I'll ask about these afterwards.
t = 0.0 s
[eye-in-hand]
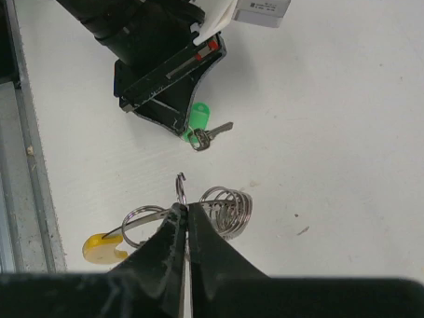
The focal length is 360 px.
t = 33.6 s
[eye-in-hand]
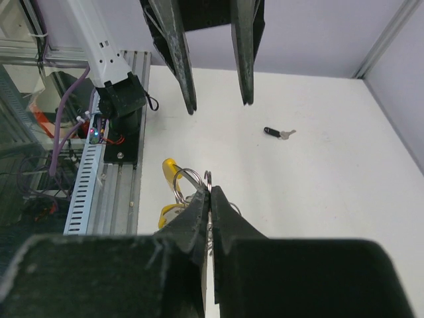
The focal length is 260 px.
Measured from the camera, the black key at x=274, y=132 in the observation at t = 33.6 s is 658 millimeters away.
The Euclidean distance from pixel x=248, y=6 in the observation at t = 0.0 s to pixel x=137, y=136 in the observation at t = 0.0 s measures 185 millimeters.
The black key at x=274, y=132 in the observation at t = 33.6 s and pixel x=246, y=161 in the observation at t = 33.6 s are 120 millimeters apart.
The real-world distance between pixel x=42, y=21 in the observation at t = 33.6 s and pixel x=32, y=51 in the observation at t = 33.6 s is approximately 93 millimeters.
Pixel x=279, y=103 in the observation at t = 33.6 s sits 738 millimeters from the camera.
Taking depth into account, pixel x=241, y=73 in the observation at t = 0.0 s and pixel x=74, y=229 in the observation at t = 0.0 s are 250 millimeters apart.
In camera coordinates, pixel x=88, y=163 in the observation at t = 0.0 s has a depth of 376 millimeters.
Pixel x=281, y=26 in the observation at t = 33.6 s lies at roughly 754 millimeters from the camera.
